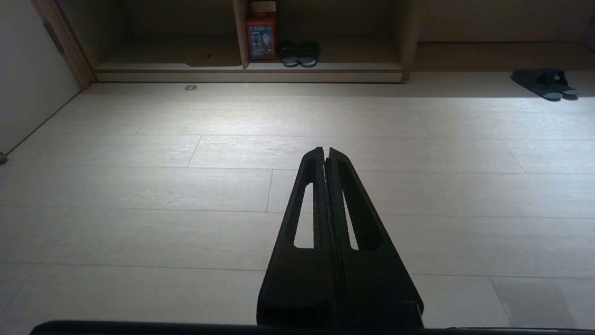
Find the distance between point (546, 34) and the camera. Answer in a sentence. Point (546, 34) lies at roughly 6.0 ft from the camera.
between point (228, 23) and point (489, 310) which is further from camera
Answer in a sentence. Out of point (228, 23) and point (489, 310), the one further from the camera is point (228, 23).
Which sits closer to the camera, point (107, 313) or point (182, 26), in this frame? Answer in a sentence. When point (107, 313) and point (182, 26) are compared by distance to the camera, the closer is point (107, 313).
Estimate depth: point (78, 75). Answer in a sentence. The scene depth at point (78, 75) is 4.9 ft.
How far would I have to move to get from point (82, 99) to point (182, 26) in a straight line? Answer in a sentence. The straight-line distance between point (82, 99) and point (182, 26) is 2.4 ft.
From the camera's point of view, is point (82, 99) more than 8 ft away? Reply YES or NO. NO
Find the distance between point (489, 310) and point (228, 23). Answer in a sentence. The real-world distance between point (489, 310) and point (228, 23) is approximately 6.1 ft.
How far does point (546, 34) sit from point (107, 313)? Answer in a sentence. The segment joining point (107, 313) and point (546, 34) has a length of 8.3 ft.
